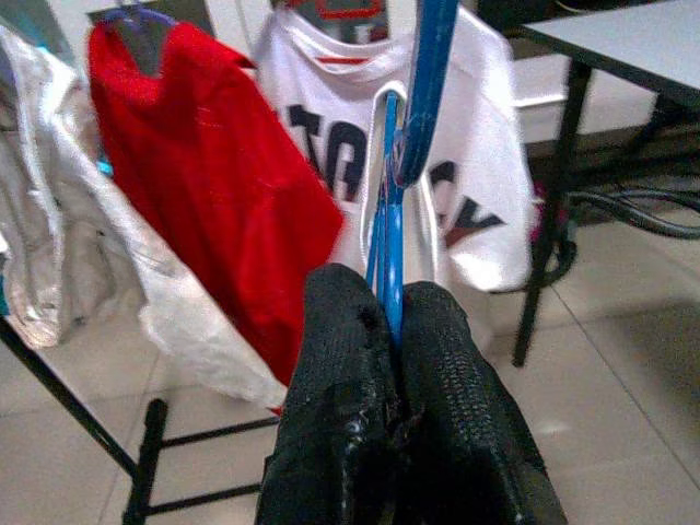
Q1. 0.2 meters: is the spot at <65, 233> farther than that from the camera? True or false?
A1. True

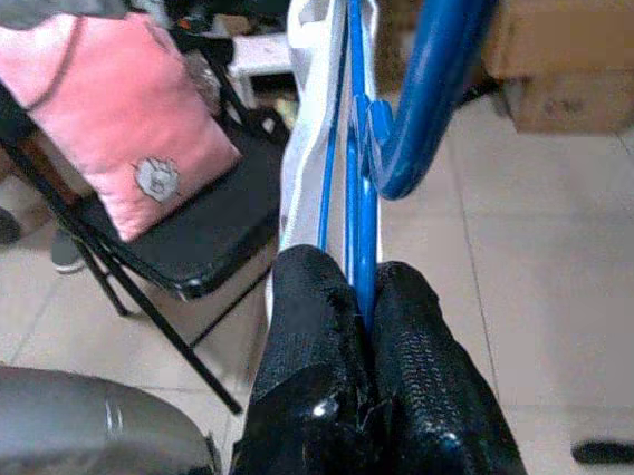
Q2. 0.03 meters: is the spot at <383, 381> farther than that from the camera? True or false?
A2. True

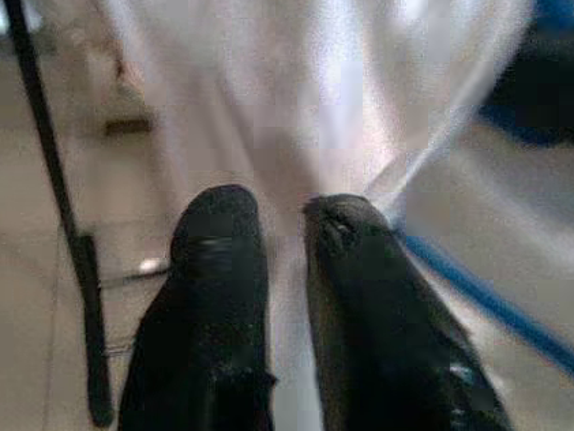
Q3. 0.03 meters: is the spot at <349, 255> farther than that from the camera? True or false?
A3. True

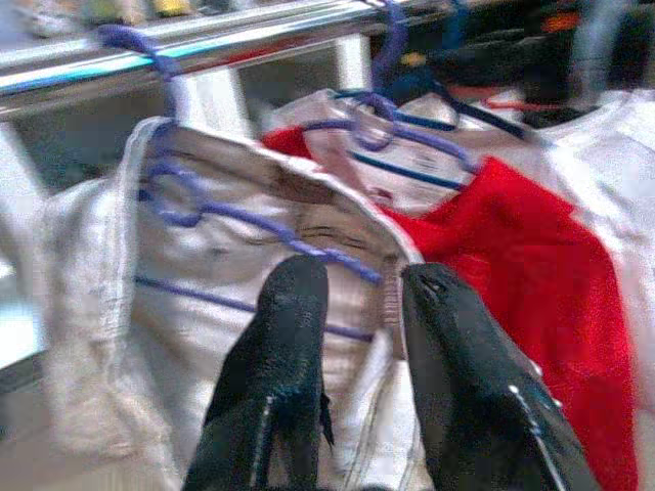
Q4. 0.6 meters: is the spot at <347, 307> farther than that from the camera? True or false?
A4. False

